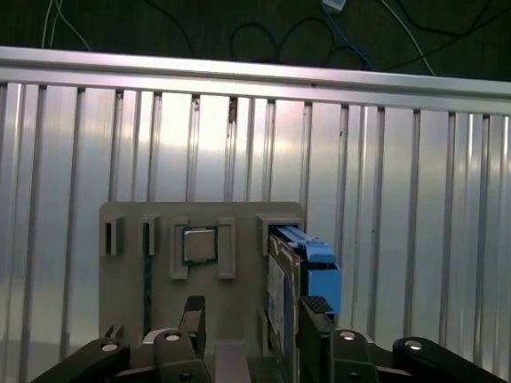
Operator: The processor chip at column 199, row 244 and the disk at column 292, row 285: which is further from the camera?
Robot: Looks like the processor chip.
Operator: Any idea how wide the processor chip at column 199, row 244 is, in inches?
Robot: Best guess: 1.2 in.
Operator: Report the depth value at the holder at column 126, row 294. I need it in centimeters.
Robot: Somewhere near 35.4 cm.
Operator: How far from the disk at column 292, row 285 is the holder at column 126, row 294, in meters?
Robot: About 0.198 m.
